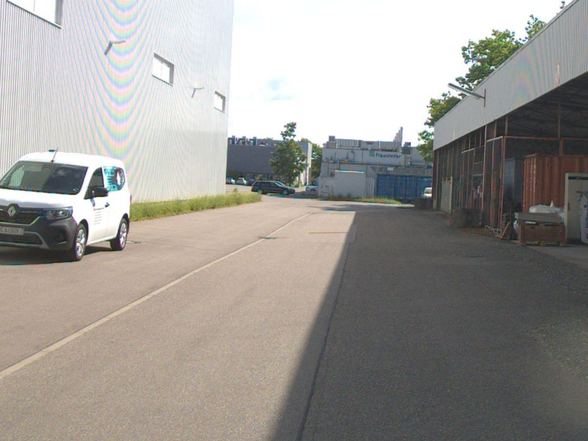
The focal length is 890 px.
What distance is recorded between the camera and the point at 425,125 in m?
71.3

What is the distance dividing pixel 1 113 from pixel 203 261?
30.8ft

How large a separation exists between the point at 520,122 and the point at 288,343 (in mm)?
38896

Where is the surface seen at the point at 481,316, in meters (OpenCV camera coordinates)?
(2.25, 1.10, 10.59)

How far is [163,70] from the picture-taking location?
1669 inches

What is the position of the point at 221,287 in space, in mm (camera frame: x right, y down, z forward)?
(-1063, 935, 13243)

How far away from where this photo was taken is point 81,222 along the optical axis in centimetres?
1557

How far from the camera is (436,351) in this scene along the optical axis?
27.1 ft

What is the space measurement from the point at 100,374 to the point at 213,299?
15.0ft

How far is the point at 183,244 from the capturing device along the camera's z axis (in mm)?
21332

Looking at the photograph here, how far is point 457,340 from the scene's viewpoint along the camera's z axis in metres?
8.92

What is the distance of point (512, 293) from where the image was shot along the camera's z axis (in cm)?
1294

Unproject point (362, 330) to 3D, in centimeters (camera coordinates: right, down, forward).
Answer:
(73, 112, 946)

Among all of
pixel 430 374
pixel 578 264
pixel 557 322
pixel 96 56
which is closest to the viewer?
pixel 430 374

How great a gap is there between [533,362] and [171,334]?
3.68 metres

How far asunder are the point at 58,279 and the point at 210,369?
637cm

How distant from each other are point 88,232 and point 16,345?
7.66 metres

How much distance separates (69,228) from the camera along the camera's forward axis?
15152mm

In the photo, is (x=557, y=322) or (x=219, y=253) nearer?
(x=557, y=322)

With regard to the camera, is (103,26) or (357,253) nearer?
(357,253)

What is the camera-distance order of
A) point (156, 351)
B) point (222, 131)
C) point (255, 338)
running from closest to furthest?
1. point (156, 351)
2. point (255, 338)
3. point (222, 131)

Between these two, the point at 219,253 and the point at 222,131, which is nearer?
the point at 219,253

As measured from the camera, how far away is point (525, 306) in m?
11.4
